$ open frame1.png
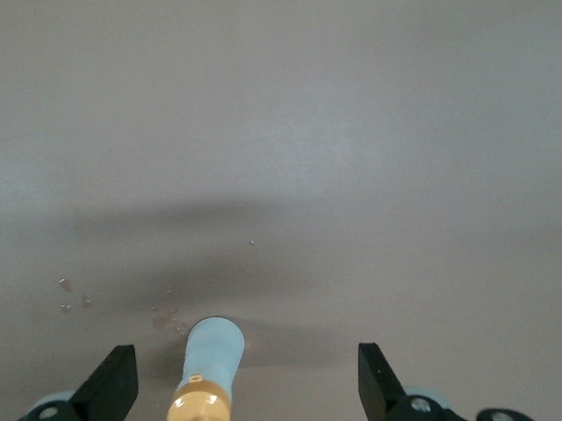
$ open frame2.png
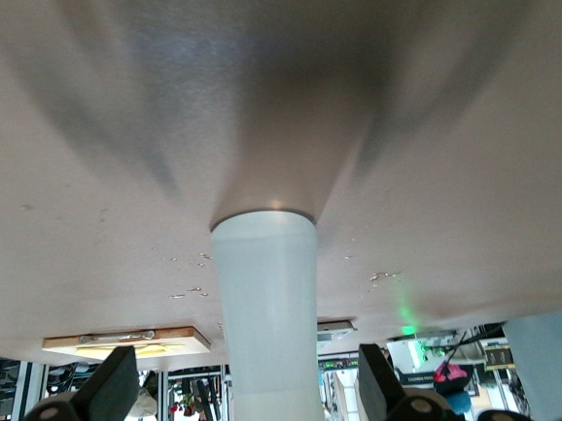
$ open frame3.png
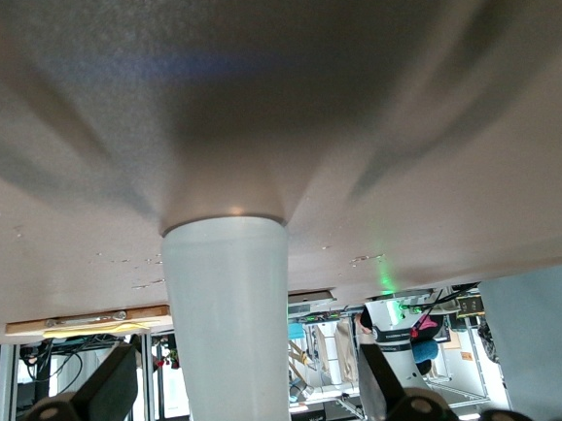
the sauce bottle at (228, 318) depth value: 0.179 meters
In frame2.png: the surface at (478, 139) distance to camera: 0.175 meters
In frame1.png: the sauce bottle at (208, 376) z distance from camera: 0.347 meters
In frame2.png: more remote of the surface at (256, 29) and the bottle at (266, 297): the bottle at (266, 297)
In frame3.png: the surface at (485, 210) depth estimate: 0.251 meters
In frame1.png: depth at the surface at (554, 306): 0.506 meters
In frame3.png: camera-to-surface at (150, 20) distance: 0.067 meters
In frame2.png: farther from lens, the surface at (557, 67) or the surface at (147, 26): the surface at (557, 67)
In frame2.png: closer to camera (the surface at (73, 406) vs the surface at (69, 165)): the surface at (73, 406)
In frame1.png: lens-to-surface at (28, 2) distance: 0.432 meters
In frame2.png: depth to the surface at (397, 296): 0.547 meters
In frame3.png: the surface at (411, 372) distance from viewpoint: 1.254 meters
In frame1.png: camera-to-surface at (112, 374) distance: 0.125 meters
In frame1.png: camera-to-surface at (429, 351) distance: 0.498 meters
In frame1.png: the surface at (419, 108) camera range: 0.473 meters
